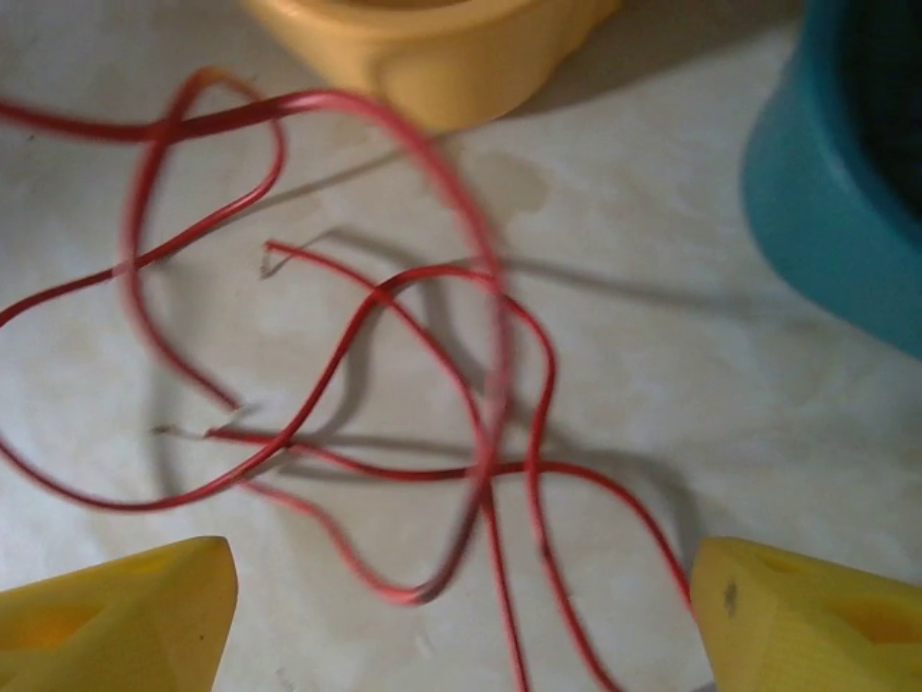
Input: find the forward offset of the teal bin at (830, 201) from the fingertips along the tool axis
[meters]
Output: ~0.045 meters
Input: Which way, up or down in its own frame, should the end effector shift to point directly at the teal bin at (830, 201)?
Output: up
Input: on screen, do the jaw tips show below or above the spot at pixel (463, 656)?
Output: above
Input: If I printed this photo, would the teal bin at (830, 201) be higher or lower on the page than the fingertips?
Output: higher
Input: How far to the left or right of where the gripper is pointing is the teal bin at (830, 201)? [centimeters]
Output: right 7.3 centimeters
